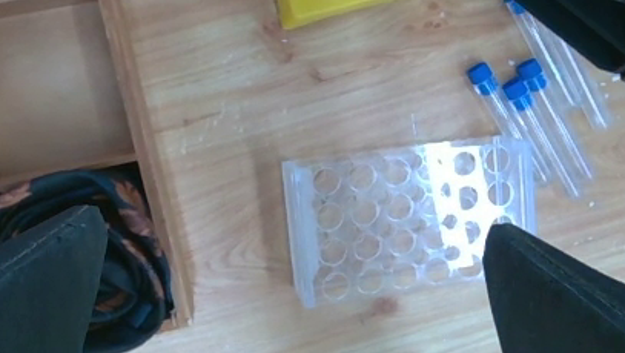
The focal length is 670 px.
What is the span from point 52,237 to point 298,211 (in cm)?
23.3

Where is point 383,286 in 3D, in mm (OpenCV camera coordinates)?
(41, 64, 393)

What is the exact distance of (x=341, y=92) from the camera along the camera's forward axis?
1.230ft

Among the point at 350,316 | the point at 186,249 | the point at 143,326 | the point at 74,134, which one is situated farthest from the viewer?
the point at 350,316

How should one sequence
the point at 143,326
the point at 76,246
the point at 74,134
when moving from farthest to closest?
the point at 74,134, the point at 143,326, the point at 76,246

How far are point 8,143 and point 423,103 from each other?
0.752 feet

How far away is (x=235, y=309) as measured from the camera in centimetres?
38.3

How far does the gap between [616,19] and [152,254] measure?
211mm

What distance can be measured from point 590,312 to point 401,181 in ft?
0.941

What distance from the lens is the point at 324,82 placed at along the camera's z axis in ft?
1.221

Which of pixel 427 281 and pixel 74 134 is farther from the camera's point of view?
pixel 427 281

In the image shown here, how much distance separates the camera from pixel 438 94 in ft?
1.263

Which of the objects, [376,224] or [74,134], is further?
[376,224]

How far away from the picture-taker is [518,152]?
39.3cm

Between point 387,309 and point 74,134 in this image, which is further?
point 387,309

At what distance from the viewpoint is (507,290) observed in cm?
13.5

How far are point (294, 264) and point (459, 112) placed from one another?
0.130 m

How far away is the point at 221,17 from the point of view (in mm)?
357

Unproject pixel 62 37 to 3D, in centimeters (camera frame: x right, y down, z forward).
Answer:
(-13.1, -7.3, 34.0)

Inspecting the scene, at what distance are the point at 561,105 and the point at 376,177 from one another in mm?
121

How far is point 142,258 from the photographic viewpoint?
30.3 cm

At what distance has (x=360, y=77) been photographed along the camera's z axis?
14.78 inches

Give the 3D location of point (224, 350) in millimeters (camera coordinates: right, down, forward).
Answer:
(-51, 100, 385)
